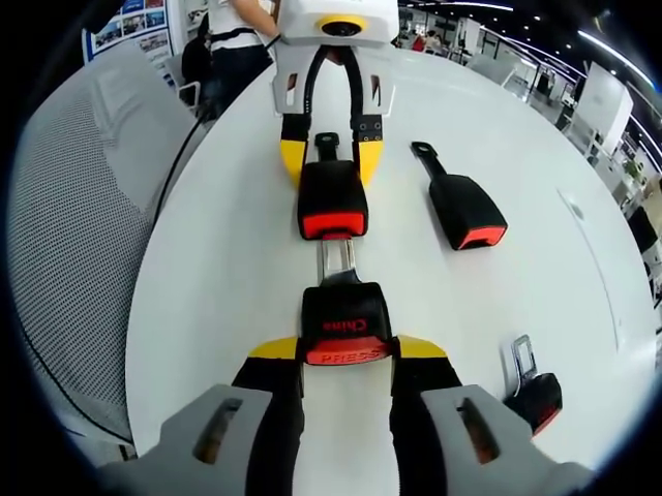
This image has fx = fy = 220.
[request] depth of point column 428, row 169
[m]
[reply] Roughly 0.211 m.
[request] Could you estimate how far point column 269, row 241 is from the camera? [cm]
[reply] Roughly 16.5 cm.
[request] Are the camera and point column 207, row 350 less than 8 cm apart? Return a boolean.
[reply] False
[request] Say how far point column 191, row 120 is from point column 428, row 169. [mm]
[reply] Roughly 343 mm.
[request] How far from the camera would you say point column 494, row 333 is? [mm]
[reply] Roughly 122 mm.
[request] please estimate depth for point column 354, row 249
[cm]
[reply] Roughly 16.1 cm.
